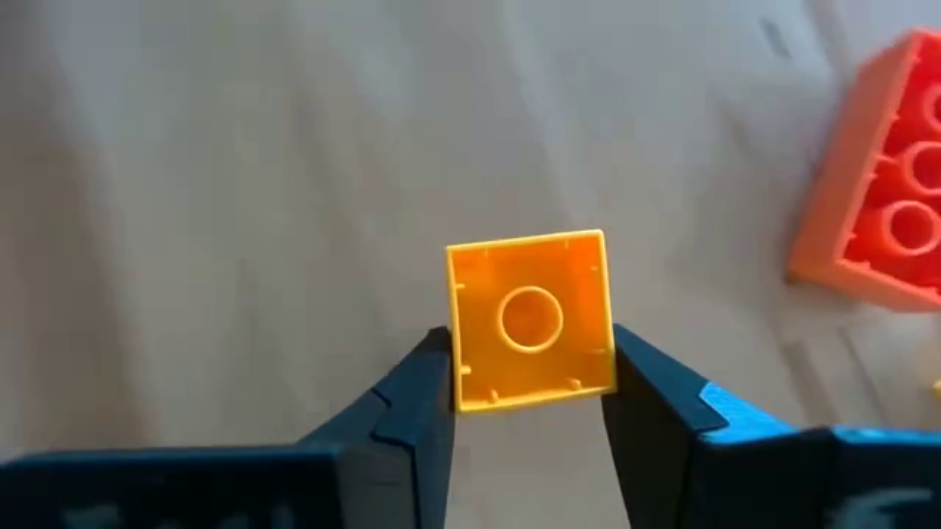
Question: Would a 2 centimeters slot accommodate the small square orange block widthwise? (Y/N)
Answer: N.

